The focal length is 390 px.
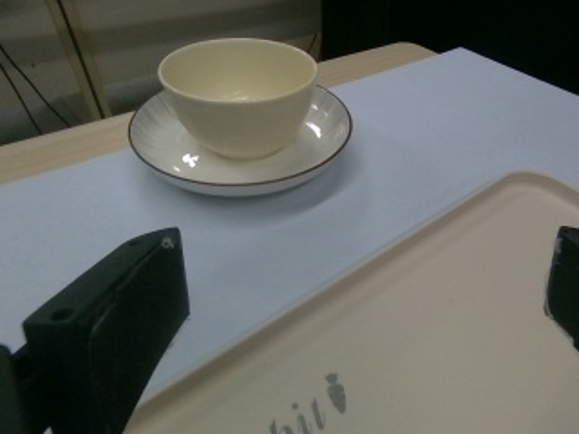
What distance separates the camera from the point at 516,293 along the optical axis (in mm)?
233

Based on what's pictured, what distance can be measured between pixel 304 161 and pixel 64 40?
1.216 meters

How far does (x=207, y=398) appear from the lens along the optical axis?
7.50 inches

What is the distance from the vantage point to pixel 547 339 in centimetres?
21.0

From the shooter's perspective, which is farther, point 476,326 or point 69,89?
point 69,89

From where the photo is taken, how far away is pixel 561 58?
0.742 m

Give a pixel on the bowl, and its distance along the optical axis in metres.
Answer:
(239,91), 0.360 metres

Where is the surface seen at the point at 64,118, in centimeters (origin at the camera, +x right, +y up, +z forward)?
(-72.2, 31.9, 132.3)

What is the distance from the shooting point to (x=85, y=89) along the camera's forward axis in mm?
1316

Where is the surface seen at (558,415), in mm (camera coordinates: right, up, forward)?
(132, -98, 181)

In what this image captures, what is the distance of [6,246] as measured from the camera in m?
0.266

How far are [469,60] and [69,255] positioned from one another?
0.508 m

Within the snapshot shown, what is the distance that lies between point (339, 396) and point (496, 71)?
1.536ft

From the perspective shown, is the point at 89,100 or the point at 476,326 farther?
the point at 89,100

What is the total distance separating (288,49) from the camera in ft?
1.082

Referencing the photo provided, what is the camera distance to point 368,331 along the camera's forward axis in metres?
0.215

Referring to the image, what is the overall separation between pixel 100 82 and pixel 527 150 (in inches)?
53.57

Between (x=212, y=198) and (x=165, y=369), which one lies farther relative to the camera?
(x=212, y=198)
